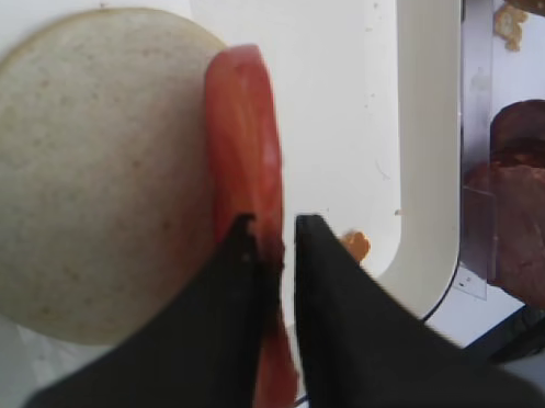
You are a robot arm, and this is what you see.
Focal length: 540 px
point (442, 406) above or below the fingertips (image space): below
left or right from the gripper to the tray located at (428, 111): right
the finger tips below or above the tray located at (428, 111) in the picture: below
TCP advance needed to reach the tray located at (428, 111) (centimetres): 10.2
